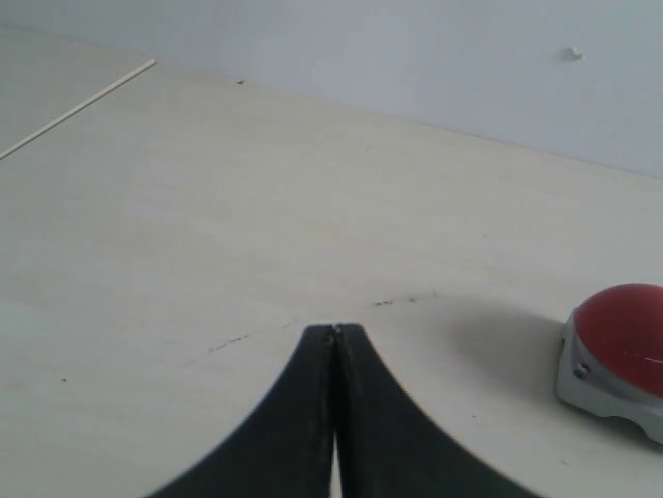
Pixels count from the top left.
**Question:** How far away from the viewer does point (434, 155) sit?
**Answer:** 61.4 cm

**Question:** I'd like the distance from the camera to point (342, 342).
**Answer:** 10.4 cm

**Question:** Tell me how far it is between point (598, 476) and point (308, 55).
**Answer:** 55.4 cm

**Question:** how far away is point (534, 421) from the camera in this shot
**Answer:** 31.8 cm

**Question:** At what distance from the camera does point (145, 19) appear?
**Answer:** 69.1 cm

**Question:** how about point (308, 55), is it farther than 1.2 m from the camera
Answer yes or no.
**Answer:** no

